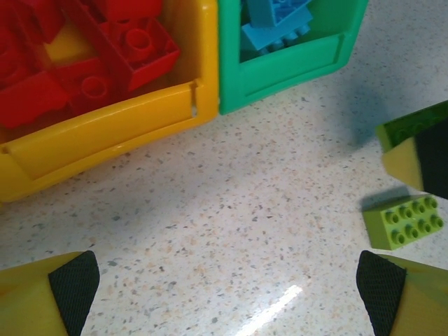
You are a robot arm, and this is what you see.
Would moving the gripper 18 millimetres in its pointing direction leave it still before the orange-yellow bin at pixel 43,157? Yes or no?
Answer:
Yes.
Aligning with the orange-yellow bin. Lateral correction? Vertical correction, in millimetres? A rough figure will do. Spell it out.
Answer:
Eighty-five millimetres left, twenty-one millimetres up.
so is the blue lego at pixel 268,13 left of the tool tip or what
Yes or no?
Answer:
No.
Gripper needs to face the green container at pixel 323,52. What's the shift across and up/down, in millimetres? A rough figure will do. Spell it out.
Answer:
Sixty-seven millimetres right, fifty-eight millimetres up.
Along the approach axis only, how far from the fingertips to the blue lego at pixel 268,13, in millimetres? A rough figure will do. Spell it out.
Answer:
One hundred twenty-four millimetres.
Please tell me the depth of the green container at pixel 323,52 as seen from the camera. [millimetres] A rough figure will do. Spell it out.
Answer:
One hundred ninety-four millimetres.
